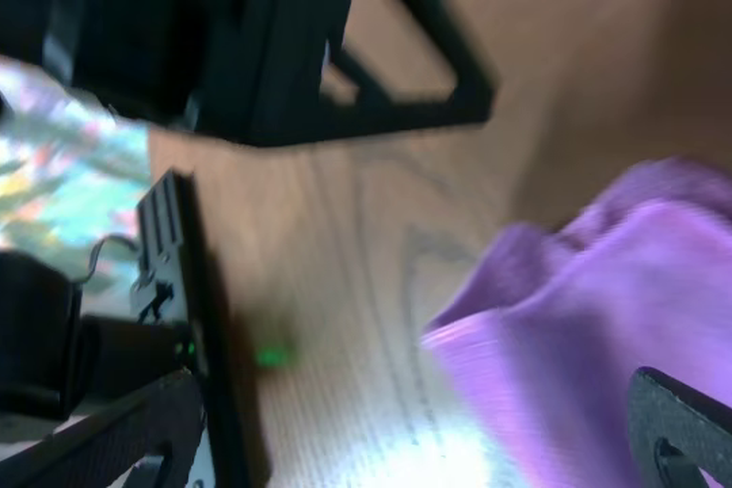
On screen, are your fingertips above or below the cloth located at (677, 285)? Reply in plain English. In the picture, the fingertips are below the cloth located at (677, 285).
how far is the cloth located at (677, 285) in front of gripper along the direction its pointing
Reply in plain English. Around 0.066 m to go.
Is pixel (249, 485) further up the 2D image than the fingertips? No.
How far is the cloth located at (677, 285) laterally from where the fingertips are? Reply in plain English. Close to 0.098 m to the right.
